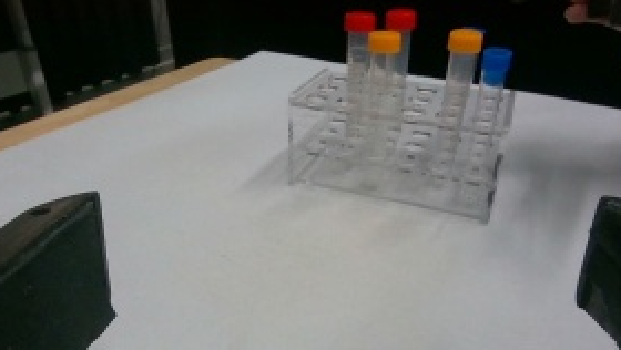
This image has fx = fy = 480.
Which one is deeper in the image, point (x=178, y=328) or point (x=262, y=63)? Answer in a sentence.
It would be point (x=262, y=63).
From this vantage point, how far off is point (x=280, y=227)? Answer in a sentence.
That's 34 cm.
distance from camera to point (x=23, y=52)? Tell me briefly.
Around 165 cm.
closer to camera: point (x=418, y=229) or point (x=38, y=169)? Answer in a sentence.
Point (x=418, y=229) is closer to the camera.
So how far is point (x=178, y=328) from point (x=38, y=169)? Tell me briefly.
Looks like 25 cm.
Under 20 cm from the camera, point (x=265, y=238)?
no
